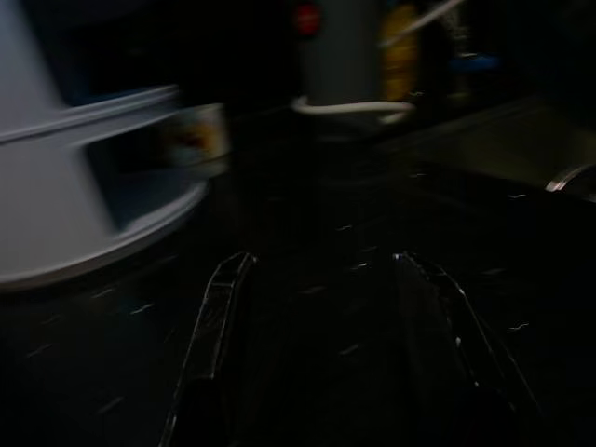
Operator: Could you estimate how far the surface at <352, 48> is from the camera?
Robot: About 18 in
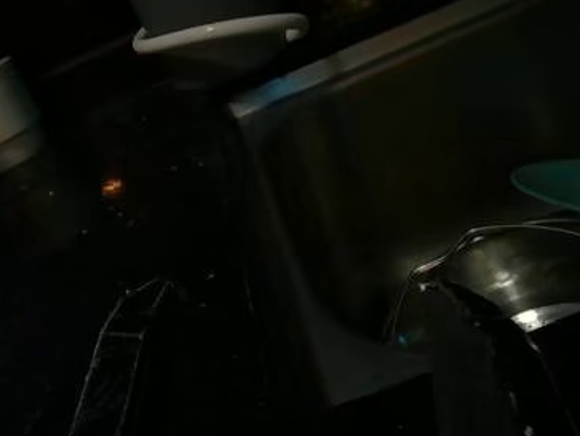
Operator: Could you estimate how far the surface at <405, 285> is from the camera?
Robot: About 21 in
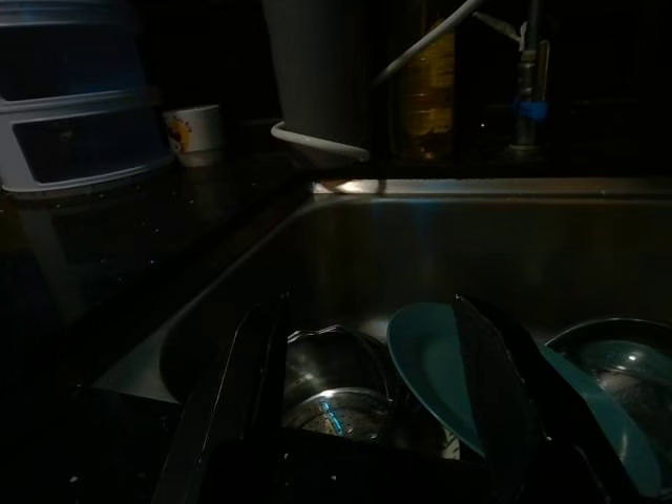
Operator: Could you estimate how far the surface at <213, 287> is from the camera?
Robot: About 13 in
